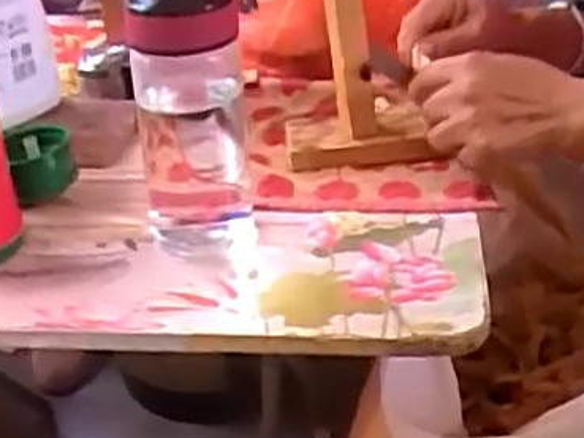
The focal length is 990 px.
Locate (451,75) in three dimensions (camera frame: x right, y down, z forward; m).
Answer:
(0.109, -0.098, 0.680)

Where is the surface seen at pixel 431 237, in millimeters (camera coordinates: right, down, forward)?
(94, 13, 676)

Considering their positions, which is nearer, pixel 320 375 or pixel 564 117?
pixel 564 117

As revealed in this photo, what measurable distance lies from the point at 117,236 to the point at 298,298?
167 mm

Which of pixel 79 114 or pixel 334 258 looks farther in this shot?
pixel 79 114

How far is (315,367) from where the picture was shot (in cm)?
125.6

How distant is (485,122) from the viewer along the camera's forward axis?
659mm

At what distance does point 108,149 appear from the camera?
851mm

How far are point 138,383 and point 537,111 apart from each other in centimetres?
83.5

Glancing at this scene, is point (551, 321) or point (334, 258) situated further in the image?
point (551, 321)

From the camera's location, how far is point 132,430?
135.0 cm

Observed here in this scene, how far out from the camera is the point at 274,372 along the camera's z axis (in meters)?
1.279

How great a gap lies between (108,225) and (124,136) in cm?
17.2

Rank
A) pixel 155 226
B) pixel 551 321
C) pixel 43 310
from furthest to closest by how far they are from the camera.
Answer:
pixel 551 321 > pixel 155 226 > pixel 43 310

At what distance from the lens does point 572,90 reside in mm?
672

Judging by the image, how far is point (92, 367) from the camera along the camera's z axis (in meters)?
1.396

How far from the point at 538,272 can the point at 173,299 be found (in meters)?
0.419

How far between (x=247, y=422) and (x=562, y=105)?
30.24 inches

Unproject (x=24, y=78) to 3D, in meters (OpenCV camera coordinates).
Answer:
(-0.241, -0.127, 0.885)

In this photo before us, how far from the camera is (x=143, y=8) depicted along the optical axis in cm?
60.3

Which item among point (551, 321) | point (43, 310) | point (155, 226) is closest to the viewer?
point (43, 310)

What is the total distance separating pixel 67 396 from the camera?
138.9 cm

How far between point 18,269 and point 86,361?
0.745 meters
